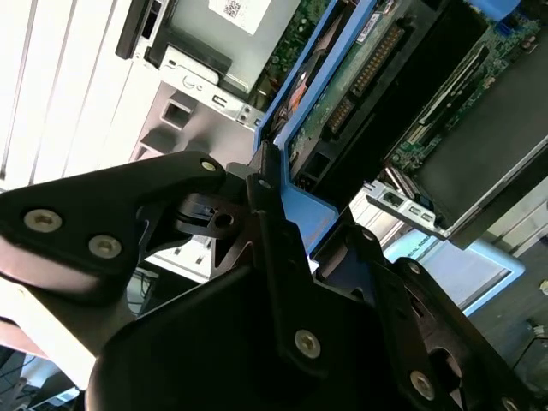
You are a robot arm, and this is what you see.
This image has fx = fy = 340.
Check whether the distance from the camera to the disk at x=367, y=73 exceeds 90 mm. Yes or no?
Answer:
Yes.
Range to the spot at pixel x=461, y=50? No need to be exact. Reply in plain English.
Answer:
The camera is 116 mm from the spot at pixel x=461, y=50.
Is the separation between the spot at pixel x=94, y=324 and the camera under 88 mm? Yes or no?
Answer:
Yes.
